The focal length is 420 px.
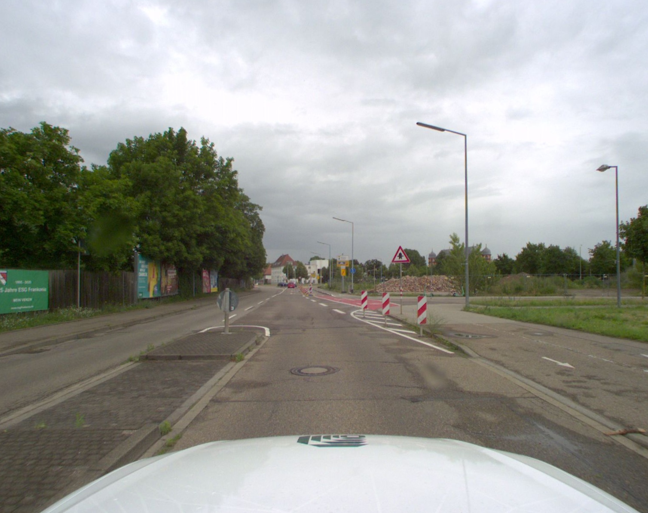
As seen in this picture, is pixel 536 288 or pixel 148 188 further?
pixel 536 288

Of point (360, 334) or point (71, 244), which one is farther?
point (71, 244)

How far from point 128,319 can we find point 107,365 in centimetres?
922

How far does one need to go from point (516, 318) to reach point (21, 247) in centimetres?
1921

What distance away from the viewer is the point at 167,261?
2844cm

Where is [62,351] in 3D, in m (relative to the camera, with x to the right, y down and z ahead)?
(-6.03, 2.17, 9.53)

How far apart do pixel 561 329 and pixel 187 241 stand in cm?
2285

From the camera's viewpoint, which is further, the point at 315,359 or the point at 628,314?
the point at 628,314

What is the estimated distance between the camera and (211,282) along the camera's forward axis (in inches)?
1696

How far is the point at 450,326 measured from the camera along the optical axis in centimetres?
1283

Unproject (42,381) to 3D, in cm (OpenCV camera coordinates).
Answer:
(-449, 196, 657)

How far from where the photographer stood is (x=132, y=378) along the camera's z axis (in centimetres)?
662

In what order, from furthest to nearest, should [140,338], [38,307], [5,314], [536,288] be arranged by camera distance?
[536,288] → [38,307] → [5,314] → [140,338]

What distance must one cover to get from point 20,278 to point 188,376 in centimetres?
1199

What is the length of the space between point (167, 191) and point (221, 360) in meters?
20.3

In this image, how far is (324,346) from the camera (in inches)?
379

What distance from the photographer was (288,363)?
25.1 feet

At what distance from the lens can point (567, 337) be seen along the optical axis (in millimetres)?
9965

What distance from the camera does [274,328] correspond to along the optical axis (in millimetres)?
13712

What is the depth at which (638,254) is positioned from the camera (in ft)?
85.3

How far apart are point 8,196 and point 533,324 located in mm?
18399

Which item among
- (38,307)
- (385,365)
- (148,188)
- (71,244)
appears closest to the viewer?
(385,365)

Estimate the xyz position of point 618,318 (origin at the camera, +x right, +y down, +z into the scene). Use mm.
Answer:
(10227, 2144, 14359)
